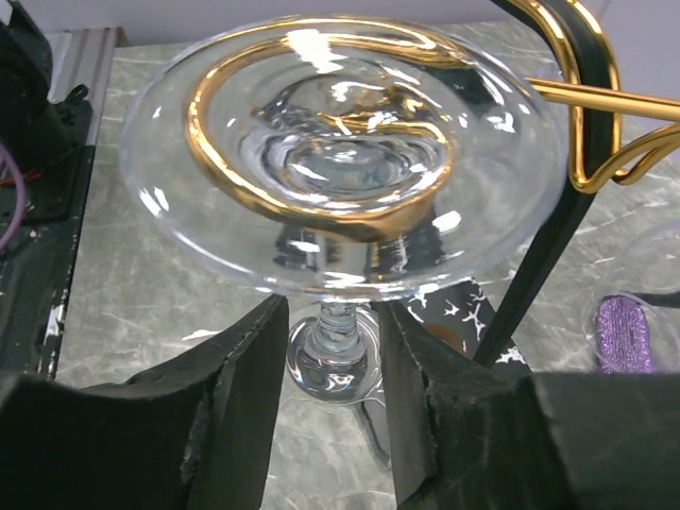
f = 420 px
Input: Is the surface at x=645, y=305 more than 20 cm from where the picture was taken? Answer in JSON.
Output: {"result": true}
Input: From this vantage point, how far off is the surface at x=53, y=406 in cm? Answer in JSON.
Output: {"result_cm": 3.8}
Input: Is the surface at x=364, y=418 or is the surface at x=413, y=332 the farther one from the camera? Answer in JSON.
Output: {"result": "surface at x=364, y=418"}
